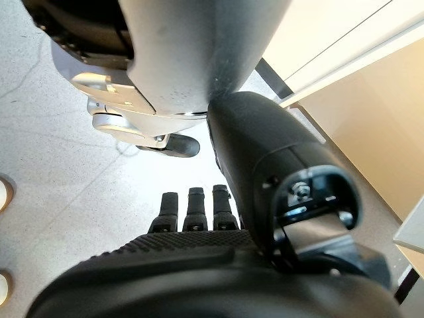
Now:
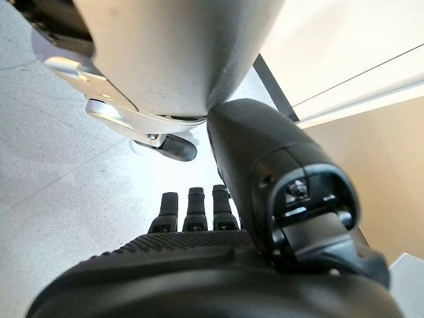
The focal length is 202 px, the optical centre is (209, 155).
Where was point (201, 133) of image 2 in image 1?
[201, 126]
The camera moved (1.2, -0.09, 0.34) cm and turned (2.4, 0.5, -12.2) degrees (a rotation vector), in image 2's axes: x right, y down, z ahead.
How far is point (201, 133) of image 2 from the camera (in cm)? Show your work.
Match in image 1: (201, 126)
Lens distortion: small
Corrected for the turn = (201, 126) rotated by (-2.4, -0.5, 12.2) degrees = (205, 133)
Disparity in x = 205 - 201 = 4 px, too small to triangulate
Estimated depth ≈ 79.3 cm
